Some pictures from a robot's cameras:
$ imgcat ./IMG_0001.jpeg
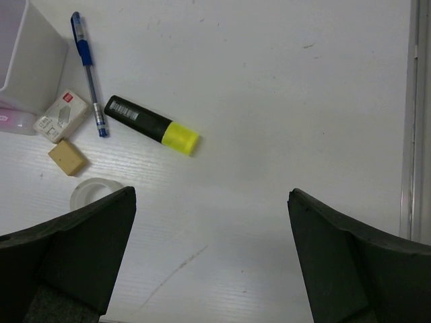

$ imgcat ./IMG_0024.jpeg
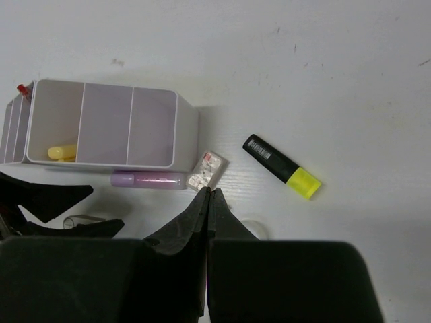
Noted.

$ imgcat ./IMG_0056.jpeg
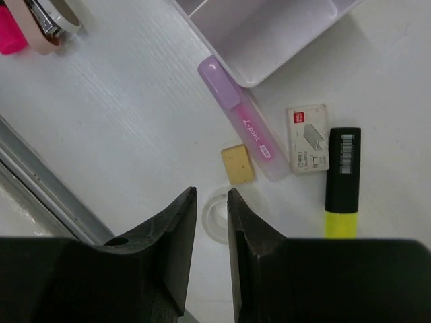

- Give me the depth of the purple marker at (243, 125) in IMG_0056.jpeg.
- Around 22.2 centimetres.
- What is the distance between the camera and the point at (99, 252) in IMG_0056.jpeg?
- The point at (99, 252) in IMG_0056.jpeg sits about 4.1 centimetres away.
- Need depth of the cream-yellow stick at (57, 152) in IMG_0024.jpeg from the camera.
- About 29.5 centimetres.
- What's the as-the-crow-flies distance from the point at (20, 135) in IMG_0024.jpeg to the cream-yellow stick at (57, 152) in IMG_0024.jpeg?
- Close to 7.7 centimetres.
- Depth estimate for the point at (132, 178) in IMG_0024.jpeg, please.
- About 37.8 centimetres.
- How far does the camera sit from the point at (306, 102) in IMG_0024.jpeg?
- Roughly 33.6 centimetres.
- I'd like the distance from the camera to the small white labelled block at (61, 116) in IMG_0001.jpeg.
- Roughly 27.7 centimetres from the viewpoint.
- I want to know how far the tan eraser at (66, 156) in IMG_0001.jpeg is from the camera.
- It's roughly 27.5 centimetres from the lens.
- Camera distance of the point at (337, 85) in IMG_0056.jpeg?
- I'd estimate 21.6 centimetres.
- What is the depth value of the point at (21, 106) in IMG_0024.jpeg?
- Roughly 32.9 centimetres.
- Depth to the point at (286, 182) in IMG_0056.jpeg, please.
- Looks like 24.1 centimetres.
